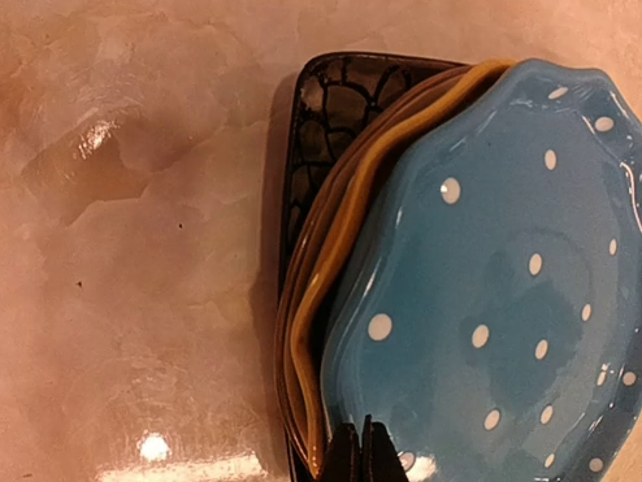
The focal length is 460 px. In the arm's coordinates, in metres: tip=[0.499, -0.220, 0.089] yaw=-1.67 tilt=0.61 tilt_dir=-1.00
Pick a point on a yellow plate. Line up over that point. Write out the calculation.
Yellow plate: pixel (337, 244)
Going straight down, the gripper lands at: (321, 402)
Error right in the picture ≈ 0.007 m
Error up in the picture ≈ 0.041 m
Picture right, in the arm's axes = (cos(yaw), sin(yaw)) = (cos(-1.67), sin(-1.67)) = (-0.099, -0.995)
Picture up, in the arm's axes = (-sin(yaw), cos(yaw)) = (0.995, -0.099)
Move = error right × picture right + error up × picture up = 0.007 × (-0.099, -0.995) + 0.041 × (0.995, -0.099) = (0.040, -0.011) m
Goal = tip + move = (0.499, -0.220) + (0.040, -0.011) = (0.539, -0.231) m
Distance to move = √(0.040² + (-0.011)²) = 0.041 m
Lined up before the move (within 0.02 m)? 0.041 ≥ 0.02, so no
